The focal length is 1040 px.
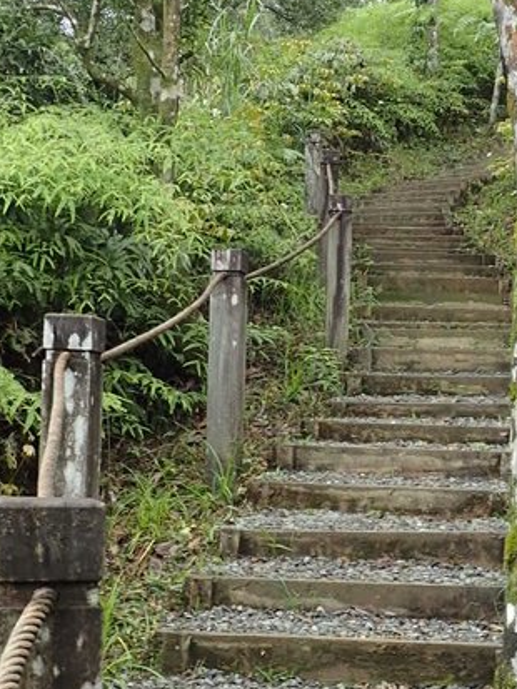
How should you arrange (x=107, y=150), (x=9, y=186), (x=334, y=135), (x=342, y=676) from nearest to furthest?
(x=342, y=676), (x=9, y=186), (x=107, y=150), (x=334, y=135)

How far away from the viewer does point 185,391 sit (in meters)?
5.94

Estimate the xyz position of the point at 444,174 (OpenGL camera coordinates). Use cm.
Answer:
(253, 228, -1416)

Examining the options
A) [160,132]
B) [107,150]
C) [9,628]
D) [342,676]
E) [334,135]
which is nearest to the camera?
[9,628]

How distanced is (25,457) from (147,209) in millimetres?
1675

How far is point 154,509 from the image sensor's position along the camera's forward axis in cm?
493

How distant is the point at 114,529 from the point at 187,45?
532 cm

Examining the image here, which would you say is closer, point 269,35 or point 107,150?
point 107,150

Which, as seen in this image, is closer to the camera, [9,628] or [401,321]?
[9,628]

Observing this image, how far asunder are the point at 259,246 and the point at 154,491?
2.24m

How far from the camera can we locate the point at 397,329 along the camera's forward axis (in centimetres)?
762

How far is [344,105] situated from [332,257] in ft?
24.1

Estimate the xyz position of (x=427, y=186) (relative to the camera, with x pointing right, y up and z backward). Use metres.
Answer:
(2.14, 1.97, -13.15)

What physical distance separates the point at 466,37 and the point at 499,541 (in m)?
14.1

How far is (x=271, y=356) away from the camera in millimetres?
6699

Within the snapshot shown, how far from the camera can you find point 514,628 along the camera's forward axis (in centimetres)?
226

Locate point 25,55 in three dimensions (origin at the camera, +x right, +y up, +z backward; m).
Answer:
(-1.76, 2.19, -8.54)

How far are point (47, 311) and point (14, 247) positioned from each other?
34 centimetres

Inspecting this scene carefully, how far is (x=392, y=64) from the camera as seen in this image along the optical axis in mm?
15935

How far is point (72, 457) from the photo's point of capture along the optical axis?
10.9ft

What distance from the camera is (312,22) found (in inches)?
675

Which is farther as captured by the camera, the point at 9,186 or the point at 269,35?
the point at 269,35

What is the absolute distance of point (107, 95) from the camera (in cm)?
857
